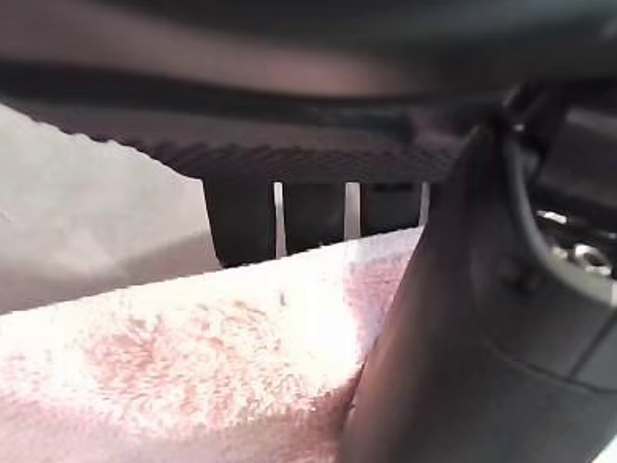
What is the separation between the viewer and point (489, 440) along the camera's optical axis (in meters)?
0.06

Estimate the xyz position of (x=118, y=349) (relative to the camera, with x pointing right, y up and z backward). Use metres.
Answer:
(-0.044, -0.028, -0.115)

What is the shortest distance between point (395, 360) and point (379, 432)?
0.01 m

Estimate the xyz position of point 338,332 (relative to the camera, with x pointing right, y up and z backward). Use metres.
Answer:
(0.008, -0.025, -0.117)

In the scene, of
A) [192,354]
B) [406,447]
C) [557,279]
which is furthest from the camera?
[192,354]

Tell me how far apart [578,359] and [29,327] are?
0.376ft

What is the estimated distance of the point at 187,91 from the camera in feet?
0.20

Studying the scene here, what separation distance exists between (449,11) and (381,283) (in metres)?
0.08

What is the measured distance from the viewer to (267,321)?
0.12 metres

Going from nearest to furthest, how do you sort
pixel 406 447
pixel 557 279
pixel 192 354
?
pixel 557 279, pixel 406 447, pixel 192 354

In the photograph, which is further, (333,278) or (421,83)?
(333,278)

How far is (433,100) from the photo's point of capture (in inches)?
2.21

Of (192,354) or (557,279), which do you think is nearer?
(557,279)

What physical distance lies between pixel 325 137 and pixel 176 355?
7.4cm

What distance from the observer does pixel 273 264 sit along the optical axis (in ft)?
0.38

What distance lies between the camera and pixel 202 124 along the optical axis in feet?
0.21

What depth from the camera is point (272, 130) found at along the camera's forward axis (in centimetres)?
6.4

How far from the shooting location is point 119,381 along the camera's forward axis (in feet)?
0.38

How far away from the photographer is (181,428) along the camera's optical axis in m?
0.12

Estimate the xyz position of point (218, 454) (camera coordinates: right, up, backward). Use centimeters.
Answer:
(-2.4, -5.8, -12.2)

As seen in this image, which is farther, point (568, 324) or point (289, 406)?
point (289, 406)

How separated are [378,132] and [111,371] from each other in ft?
0.29
